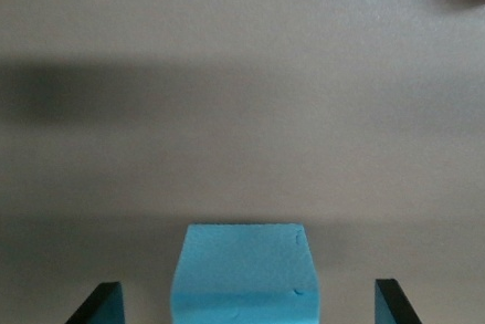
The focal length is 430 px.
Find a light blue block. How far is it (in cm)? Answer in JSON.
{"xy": [245, 299], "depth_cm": 15.6}
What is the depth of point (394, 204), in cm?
21.8
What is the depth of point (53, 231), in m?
0.213
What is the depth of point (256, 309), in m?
0.155
